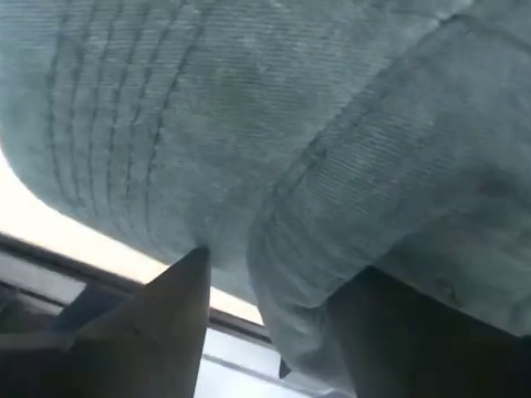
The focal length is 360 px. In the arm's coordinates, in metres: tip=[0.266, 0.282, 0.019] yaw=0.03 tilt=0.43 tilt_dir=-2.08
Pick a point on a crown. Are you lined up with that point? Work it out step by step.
Crown: pixel (301, 278)
Spot straight below the gripper: (272, 262)
Gap right in the picture ~ 0.009 m
Gap up in the picture ~ 0.009 m, after correcting for the viewing angle (in raw pixels, the point is below the landing spot)
Picture right, in the arm's axes = (cos(yaw), sin(yaw)) = (cos(0.03), sin(0.03)) = (1.000, 0.030)
Picture up, in the arm's axes = (-sin(yaw), cos(yaw)) = (-0.030, 1.000)
Move = gap right * picture right + gap up * picture up = 0.009 * (1.000, 0.030) + 0.009 * (-0.030, 1.000) = (0.009, 0.009) m
New position = tip + move = (0.266, 0.282) + (0.009, 0.009) = (0.275, 0.291) m
Length of the move = sqrt(0.009**2 + 0.009**2) = 0.013 m
Lined up (within 0.02 m)? 0.013 < 0.02, so yes
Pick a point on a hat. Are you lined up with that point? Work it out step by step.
Hat: pixel (251, 145)
Spot straight below the gripper: (272, 262)
Gap right in the picture ~ -0.008 m
Gap up in the picture ~ 0.037 m
Picture right, in the arm's axes = (cos(yaw), sin(yaw)) = (cos(0.03), sin(0.03)) = (1.000, 0.030)
Picture up, in the arm's axes = (-sin(yaw), cos(yaw)) = (-0.030, 1.000)
Move = gap right * picture right + gap up * picture up = -0.008 * (1.000, 0.030) + 0.037 * (-0.030, 1.000) = (-0.009, 0.037) m
New position = tip + move = (0.266, 0.282) + (-0.009, 0.037) = (0.257, 0.319) m
Length of the move = sqrt((-0.009)**2 + 0.037**2) = 0.038 m
Lined up (within 0.02 m)? 0.038 >= 0.02, so no
